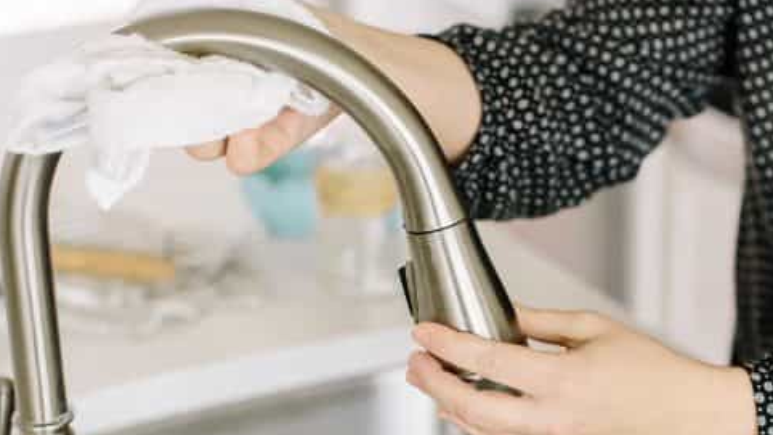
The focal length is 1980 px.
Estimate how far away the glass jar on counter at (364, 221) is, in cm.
169.2
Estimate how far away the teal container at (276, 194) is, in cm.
176.0
